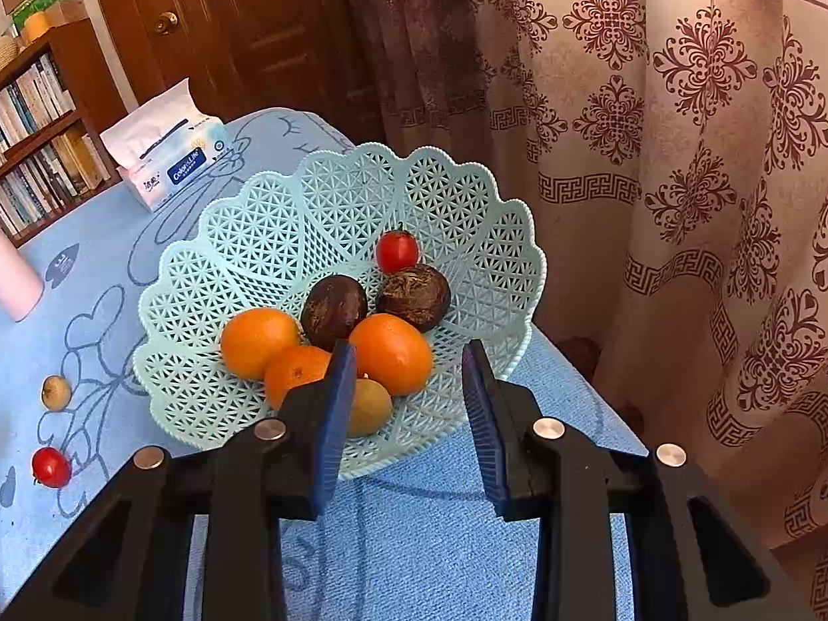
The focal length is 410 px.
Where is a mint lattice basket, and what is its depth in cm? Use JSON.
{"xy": [263, 244], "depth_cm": 26.7}
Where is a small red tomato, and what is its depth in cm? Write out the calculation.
Position in the image: (396, 248)
Opposite edges: (376, 258), (415, 242)
Apparent size = √((415 - 376)² + (258 - 242)²) = 42 px
Real size ≈ 2.5 cm
Depth = focal length · real size / apparent size = 410 · 2.5 / 42 = 24.4 cm
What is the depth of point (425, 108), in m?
0.902
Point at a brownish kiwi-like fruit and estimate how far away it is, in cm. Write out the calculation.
Position in the image: (415, 292)
Opposite edges: (384, 279), (448, 309)
Apparent size = √((448 - 384)² + (309 - 279)²) = 71 px
Real size ≈ 3.7 cm
Depth = focal length · real size / apparent size = 410 · 3.7 / 71 = 21.4 cm
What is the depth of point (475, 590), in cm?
11.5
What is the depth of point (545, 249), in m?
0.721
